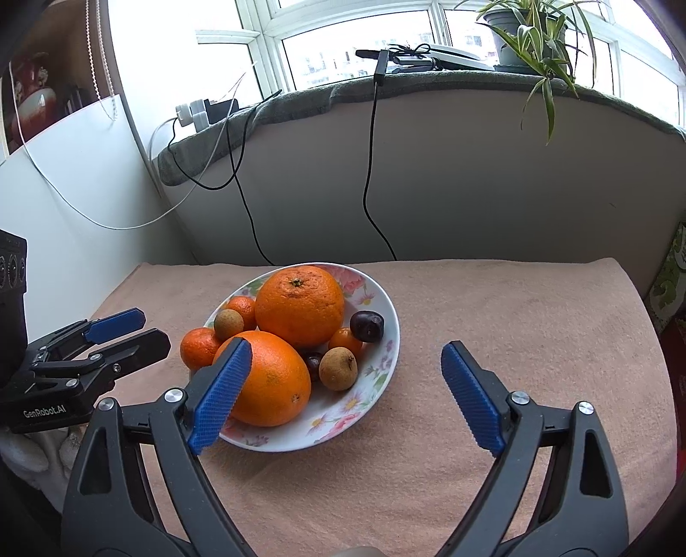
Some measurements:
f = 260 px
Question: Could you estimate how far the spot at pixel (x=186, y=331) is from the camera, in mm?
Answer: 274

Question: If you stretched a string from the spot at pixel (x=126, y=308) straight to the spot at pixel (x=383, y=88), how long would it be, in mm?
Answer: 534

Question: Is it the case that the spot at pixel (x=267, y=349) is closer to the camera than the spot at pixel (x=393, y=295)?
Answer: Yes

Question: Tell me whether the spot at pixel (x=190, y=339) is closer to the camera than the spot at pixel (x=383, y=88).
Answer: Yes

